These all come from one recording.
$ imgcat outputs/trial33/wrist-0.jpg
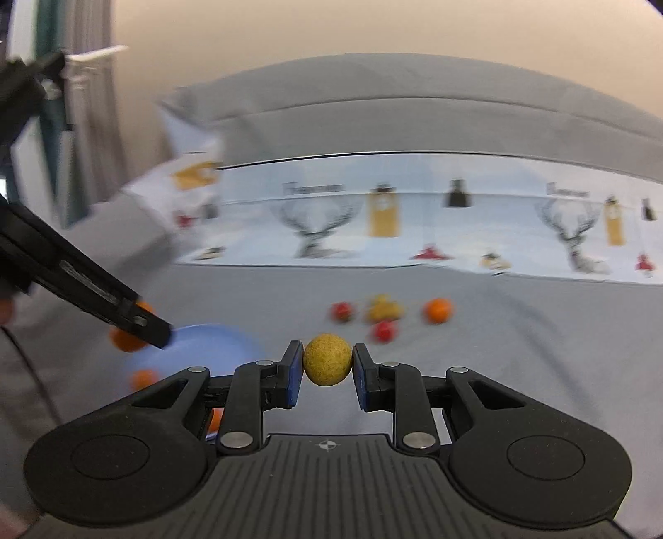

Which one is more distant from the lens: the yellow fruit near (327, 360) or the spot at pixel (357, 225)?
spot at pixel (357, 225)
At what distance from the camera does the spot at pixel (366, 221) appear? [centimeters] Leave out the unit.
66.2
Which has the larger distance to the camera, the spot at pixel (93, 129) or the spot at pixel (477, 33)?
spot at pixel (93, 129)
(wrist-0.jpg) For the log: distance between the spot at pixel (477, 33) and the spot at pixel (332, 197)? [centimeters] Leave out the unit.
59.1
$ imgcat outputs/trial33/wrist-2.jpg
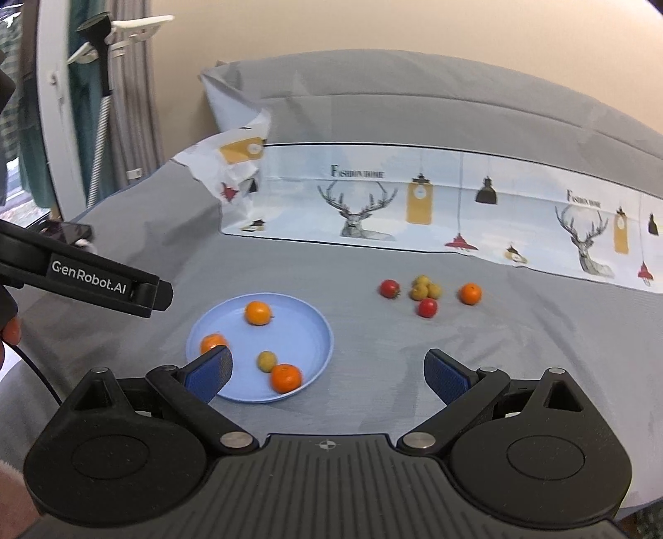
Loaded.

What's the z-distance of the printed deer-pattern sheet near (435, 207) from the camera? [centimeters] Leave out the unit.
68.0
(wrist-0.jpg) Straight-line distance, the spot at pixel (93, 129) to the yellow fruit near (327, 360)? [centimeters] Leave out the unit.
110.8
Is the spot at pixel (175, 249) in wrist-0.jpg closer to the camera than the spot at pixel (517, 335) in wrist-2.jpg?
No.
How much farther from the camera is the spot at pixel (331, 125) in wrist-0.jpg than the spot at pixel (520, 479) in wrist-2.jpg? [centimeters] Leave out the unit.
57.1
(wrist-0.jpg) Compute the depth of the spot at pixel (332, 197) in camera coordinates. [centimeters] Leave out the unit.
66.4
